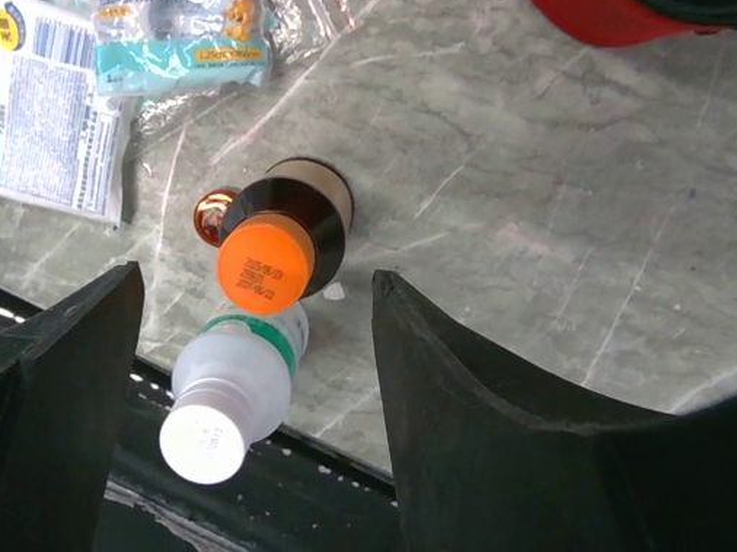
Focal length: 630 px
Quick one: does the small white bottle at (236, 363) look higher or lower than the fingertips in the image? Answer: In the image, the small white bottle at (236, 363) appears lower than the fingertips.
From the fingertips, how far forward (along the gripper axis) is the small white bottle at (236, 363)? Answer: 19 millimetres along the approach axis.
